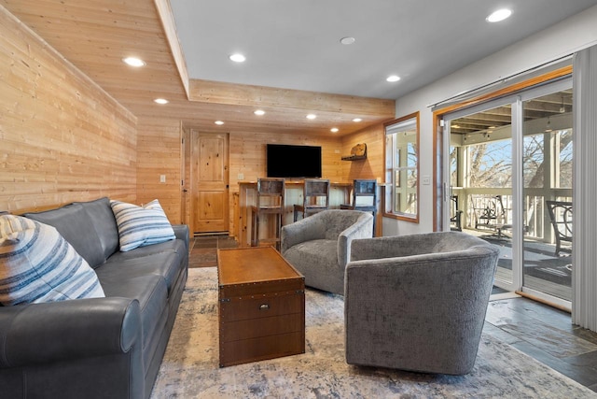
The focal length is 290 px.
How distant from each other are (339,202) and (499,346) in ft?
11.1

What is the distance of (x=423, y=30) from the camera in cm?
256

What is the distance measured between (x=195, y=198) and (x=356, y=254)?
15.8 feet

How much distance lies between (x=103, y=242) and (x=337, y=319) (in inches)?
72.6

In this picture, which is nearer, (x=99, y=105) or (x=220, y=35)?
(x=220, y=35)

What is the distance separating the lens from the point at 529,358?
1.74 meters

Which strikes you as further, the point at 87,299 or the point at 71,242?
the point at 71,242

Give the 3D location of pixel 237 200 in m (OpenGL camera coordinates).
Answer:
(-1.07, -0.02, -5.16)

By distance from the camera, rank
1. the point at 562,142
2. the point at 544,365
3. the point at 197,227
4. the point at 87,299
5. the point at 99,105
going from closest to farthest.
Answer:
the point at 87,299 < the point at 544,365 < the point at 562,142 < the point at 99,105 < the point at 197,227

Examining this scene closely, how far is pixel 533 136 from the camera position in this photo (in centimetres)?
276

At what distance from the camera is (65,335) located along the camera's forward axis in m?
0.94

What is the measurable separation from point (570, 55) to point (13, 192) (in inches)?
163

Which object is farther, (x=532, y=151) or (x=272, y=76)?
(x=272, y=76)

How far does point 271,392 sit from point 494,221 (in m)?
3.05

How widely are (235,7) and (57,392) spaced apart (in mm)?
2485

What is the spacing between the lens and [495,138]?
3191mm

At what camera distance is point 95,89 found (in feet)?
10.4

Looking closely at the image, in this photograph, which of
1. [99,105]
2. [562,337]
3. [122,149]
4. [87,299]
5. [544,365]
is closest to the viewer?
[87,299]

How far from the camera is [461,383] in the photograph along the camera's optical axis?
59.4 inches

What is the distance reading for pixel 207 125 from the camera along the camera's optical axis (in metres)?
5.46

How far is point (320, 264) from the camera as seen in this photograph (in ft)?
8.87

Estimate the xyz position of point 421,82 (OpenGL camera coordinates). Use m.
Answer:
(1.62, 1.54, -3.88)

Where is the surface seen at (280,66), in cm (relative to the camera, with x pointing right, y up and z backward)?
(-21, 153, -339)
